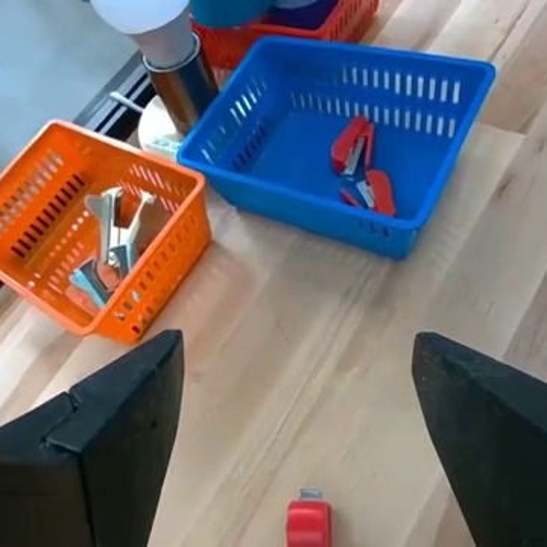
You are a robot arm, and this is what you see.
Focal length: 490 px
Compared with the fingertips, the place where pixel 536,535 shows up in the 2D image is lower.
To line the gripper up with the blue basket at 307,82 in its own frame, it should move 24 mm right and 66 mm up.
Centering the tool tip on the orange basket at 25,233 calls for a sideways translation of 181 mm left.
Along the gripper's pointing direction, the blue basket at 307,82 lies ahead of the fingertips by 266 mm.
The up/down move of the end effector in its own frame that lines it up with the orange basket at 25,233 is 37 mm down.
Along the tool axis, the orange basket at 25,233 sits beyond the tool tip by 253 mm.
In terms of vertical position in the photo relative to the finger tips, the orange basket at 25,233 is further up.
